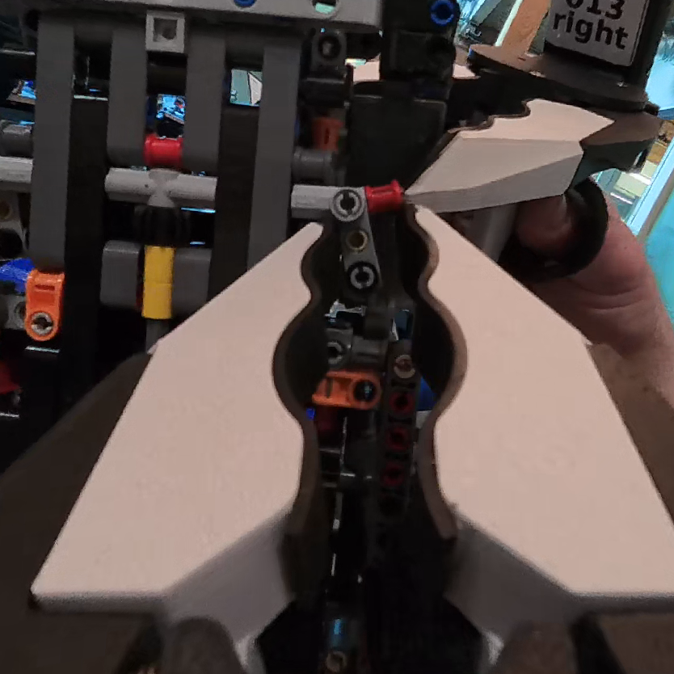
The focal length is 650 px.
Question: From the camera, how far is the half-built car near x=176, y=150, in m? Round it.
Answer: 0.13 m

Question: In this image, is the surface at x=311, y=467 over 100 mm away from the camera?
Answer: no

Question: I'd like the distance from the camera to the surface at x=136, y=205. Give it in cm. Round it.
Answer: 14 cm

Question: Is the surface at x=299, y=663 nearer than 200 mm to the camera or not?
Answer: yes

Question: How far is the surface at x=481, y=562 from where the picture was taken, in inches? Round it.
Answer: 3 in

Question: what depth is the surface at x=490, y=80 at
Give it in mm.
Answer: 231 mm

